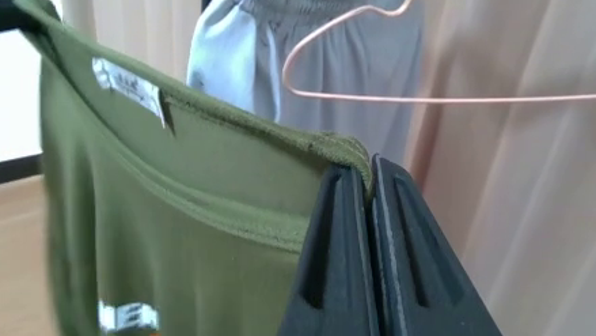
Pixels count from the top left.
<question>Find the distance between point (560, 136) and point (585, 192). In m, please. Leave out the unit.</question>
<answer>0.081</answer>
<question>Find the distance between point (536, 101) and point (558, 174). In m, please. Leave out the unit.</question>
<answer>0.101</answer>
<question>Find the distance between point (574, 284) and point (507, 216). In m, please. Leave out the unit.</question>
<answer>0.132</answer>
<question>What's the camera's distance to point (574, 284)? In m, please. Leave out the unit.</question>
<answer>0.582</answer>
